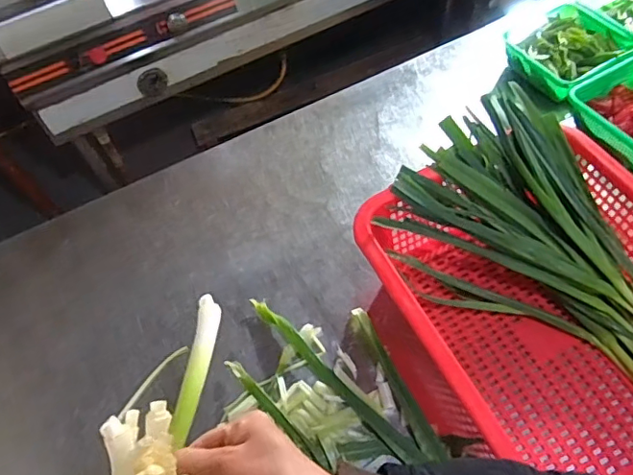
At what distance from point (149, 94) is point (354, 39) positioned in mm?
706

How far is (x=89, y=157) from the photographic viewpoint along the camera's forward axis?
1.587 meters

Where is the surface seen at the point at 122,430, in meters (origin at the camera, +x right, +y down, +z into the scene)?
(-0.102, 0.101, 0.289)

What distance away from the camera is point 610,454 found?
58.9cm

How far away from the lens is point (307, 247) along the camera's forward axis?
2.539 ft

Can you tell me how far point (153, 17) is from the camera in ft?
4.398

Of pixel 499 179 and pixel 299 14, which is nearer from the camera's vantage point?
pixel 499 179

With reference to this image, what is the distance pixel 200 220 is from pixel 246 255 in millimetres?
100

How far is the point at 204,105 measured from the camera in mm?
1754

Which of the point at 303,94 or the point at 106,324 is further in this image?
the point at 303,94

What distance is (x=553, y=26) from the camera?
34.52 inches

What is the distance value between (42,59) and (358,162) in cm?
87.8

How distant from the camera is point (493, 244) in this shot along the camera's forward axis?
66.5 centimetres

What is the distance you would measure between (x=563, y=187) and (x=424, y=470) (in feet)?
1.539

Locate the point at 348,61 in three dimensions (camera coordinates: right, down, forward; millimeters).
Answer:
(109, -601, 1819)

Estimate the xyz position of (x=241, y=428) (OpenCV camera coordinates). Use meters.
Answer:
(-0.046, 0.117, 0.338)

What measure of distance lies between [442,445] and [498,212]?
28.3cm

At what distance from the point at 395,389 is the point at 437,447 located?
7.8 centimetres

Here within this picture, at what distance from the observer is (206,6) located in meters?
1.367

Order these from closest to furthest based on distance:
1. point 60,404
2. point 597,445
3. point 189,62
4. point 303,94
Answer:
point 597,445 < point 60,404 < point 189,62 < point 303,94

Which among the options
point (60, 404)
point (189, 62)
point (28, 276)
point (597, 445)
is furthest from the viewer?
point (189, 62)

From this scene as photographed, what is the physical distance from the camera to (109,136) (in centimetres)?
158.0
